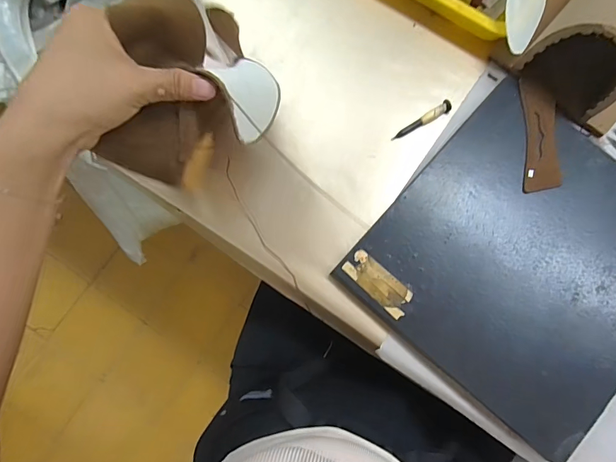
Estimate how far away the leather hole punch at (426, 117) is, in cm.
46.4
